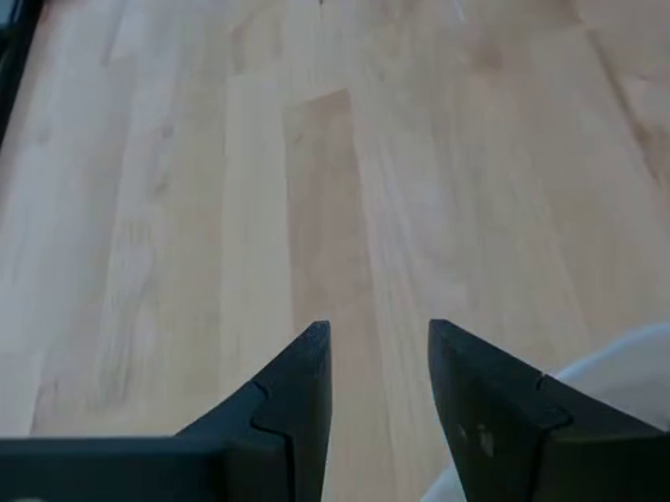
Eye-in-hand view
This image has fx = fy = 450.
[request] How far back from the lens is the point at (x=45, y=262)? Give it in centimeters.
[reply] About 34.8 cm.
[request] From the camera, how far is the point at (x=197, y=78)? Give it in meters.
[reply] The point at (x=197, y=78) sits about 0.368 m away.
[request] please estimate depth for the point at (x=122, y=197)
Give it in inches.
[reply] 13.6 in.
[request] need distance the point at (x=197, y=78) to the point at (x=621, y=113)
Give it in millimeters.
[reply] Somewhere around 302 mm.
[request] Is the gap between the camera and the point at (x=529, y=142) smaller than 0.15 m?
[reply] no
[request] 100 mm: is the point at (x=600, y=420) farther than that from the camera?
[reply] no
